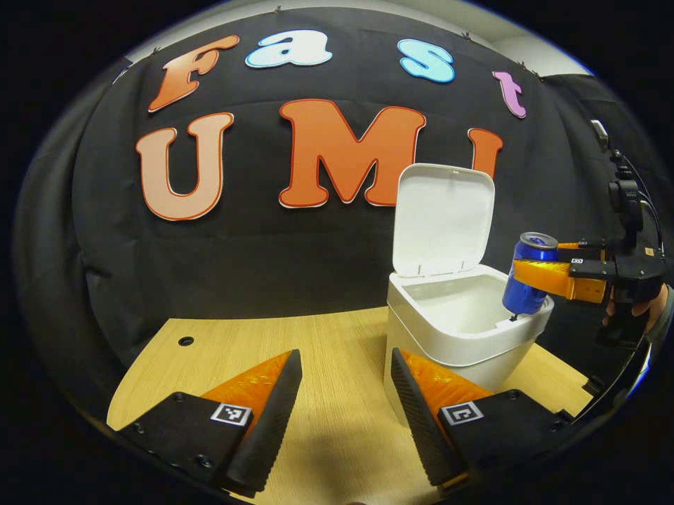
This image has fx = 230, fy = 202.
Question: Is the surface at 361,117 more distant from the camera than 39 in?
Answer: no

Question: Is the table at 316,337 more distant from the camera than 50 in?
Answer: no

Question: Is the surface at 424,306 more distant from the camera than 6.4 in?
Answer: yes

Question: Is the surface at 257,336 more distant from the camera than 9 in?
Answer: yes

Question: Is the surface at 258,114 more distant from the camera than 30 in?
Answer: no

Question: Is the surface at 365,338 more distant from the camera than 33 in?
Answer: no

